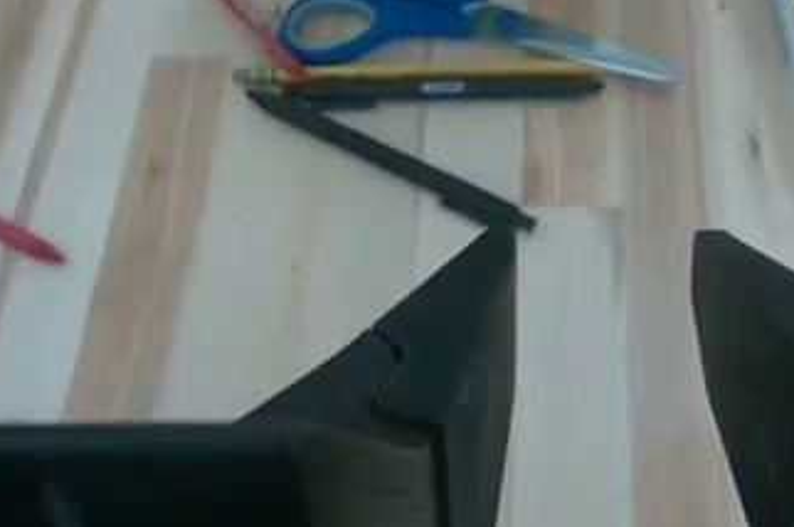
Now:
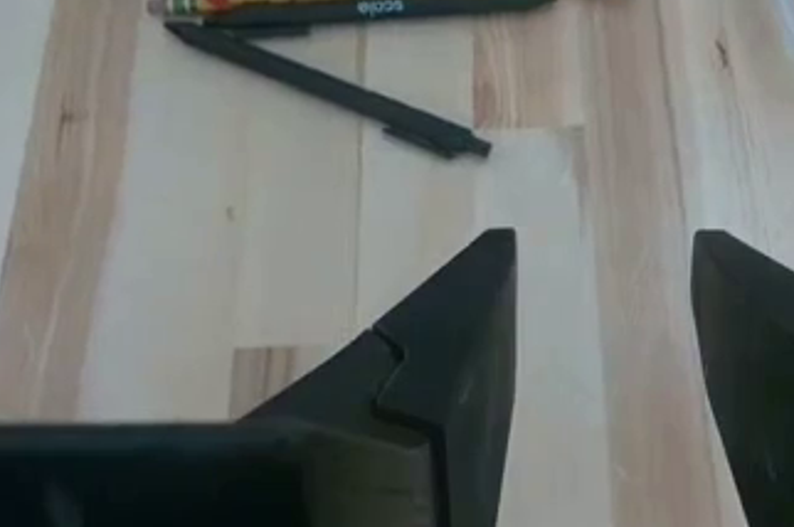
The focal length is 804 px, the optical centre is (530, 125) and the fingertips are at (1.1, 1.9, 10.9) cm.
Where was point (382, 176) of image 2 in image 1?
[435, 243]
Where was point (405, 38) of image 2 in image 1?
[463, 117]
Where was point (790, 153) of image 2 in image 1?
out of view
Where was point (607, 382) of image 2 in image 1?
[635, 451]
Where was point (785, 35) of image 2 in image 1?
out of view
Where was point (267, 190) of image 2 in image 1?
[330, 250]
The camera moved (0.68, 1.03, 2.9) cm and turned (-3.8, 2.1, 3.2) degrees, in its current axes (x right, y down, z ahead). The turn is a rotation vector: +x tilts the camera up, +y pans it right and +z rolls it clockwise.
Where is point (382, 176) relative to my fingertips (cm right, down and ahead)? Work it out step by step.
Same point in image 1: (435, 243)
Lens distortion: small
Without the rotation = (435, 243) rotated by (3.8, -2.1, -3.2) degrees = (411, 195)
Parallax in x = 411 - 382 = 29 px
Pixels from centre = 411 - 530 = -119 px
Depth = (focal length * move right - pixels from centre * move ahead) / parallax = (804 * 0.68 - (-119) * 2.9) / 29 = (546.72 - (-345.1)) / 29 = 891.82 / 29 = 30.8 cm
Right of the camera = (x - centre x) * depth / focal length = (382 - 530) * 30.8 / 804 = -5.7 cm
Down from the camera = (y - centre y) * depth / focal length = (176 - 125) * 30.8 / 804 = 2.0 cm
From the fingertips = (right, down, depth) - fingertips = (-5.7, 2.0, 30.8) - (1.1, 1.9, 10.9) = (-6.8, 0.1, 19.9) cm
Between the fingers? no
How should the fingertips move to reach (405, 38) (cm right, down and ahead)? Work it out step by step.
Same point in image 1: (463, 117)
Lens distortion: small
Without the rotation = (463, 117) rotated by (3.8, -2.1, -3.2) degrees = (431, 68)
Parallax in y = 68 - 38 = 30 px
Pixels from centre = 68 - 125 = -57 px
Depth = (focal length * move down - pixels from centre * move ahead) / parallax = (804 * 1.03 - (-57) * 2.9) / 30 = (828.12 - (-165.3)) / 30 = 993.42 / 30 = 33.1 cm
Right of the camera = (x - centre x) * depth / focal length = (405 - 530) * 33.1 / 804 = -5.1 cm
Down from the camera = (y - centre y) * depth / focal length = (38 - 125) * 33.1 / 804 = -3.6 cm
From the fingertips = (right, down, depth) - fingertips = (-5.1, -3.6, 33.1) - (1.1, 1.9, 10.9) = (-6.2, -5.5, 22.2) cm
Between the fingers? no
